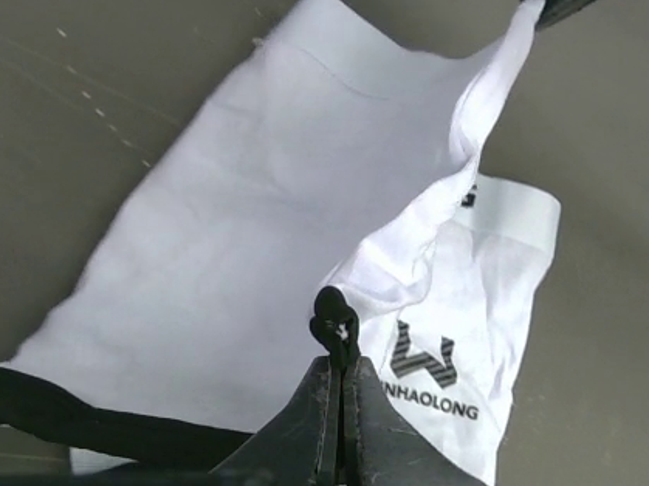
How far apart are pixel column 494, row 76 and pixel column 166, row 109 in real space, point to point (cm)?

The distance is about 15.1 cm.

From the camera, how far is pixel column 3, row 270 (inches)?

Pixel column 3, row 270 sits about 9.3 in away.

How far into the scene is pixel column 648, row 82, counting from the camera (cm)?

Looks like 38.9 cm.

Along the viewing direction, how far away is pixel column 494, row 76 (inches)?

Looks like 7.1 in.

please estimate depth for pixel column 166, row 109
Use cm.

Its depth is about 27.2 cm.

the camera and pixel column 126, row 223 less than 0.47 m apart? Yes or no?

Yes

